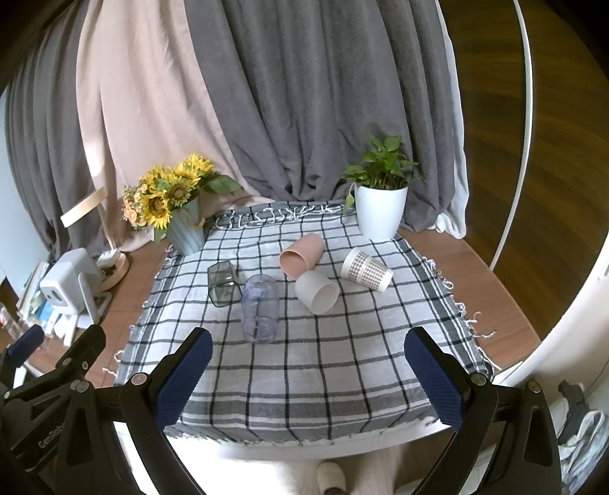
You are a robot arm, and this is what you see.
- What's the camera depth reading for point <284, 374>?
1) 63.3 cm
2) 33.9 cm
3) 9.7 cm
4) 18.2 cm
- 2) 33.9 cm
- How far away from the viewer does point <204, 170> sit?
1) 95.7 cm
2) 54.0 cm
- 2) 54.0 cm
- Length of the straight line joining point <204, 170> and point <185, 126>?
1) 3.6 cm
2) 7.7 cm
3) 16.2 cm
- 3) 16.2 cm
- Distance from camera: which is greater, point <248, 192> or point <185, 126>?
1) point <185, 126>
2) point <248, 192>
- 2) point <248, 192>
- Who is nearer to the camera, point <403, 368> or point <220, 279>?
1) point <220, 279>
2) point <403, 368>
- 2) point <403, 368>
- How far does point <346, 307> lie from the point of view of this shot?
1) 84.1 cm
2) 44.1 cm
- 2) 44.1 cm
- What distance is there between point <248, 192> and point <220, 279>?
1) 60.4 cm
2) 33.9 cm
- 2) 33.9 cm
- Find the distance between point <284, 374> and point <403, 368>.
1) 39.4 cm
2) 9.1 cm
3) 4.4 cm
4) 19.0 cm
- 4) 19.0 cm
